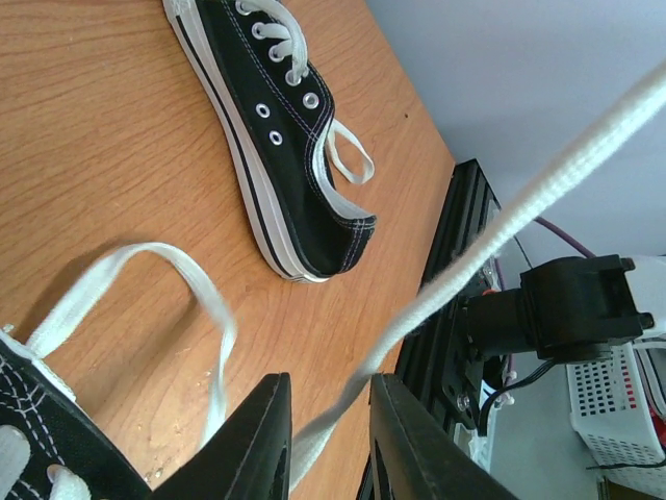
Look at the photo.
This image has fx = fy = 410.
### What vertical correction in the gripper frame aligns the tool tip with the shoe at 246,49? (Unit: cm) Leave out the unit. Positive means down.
-8.0

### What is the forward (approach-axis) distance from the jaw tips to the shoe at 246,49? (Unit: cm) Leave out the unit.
19.8

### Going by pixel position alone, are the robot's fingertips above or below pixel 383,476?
above

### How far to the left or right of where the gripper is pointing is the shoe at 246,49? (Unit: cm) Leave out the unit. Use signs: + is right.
-5.2

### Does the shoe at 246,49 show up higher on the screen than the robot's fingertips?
yes

